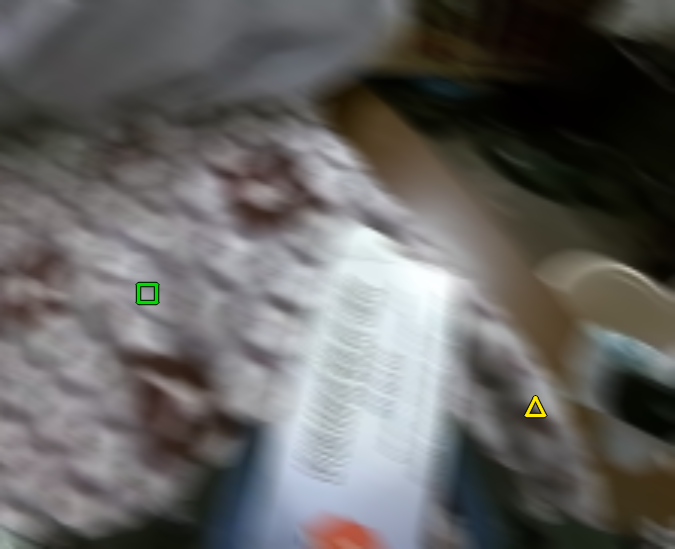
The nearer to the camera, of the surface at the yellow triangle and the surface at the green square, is the surface at the yellow triangle.
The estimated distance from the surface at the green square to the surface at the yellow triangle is 0.212 m.
